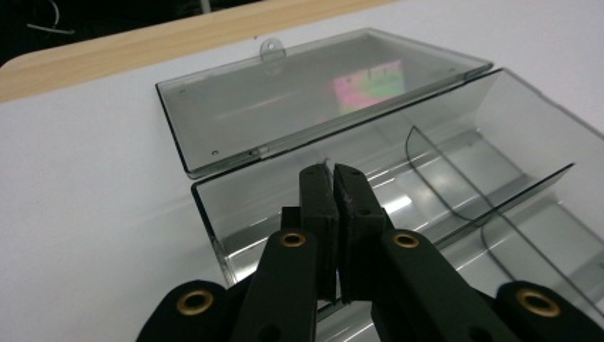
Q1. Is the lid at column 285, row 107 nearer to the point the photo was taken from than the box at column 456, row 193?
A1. No.

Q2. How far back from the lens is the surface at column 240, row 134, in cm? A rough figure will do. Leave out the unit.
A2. 20

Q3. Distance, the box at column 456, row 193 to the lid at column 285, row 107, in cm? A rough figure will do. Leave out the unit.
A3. 12

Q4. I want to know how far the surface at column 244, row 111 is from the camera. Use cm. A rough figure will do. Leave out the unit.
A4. 21

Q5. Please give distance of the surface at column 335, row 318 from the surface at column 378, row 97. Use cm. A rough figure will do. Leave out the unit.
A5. 15

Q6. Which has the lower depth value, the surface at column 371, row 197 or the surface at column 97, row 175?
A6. surface at column 371, row 197

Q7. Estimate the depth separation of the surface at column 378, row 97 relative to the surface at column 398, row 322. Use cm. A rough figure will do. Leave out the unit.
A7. 16

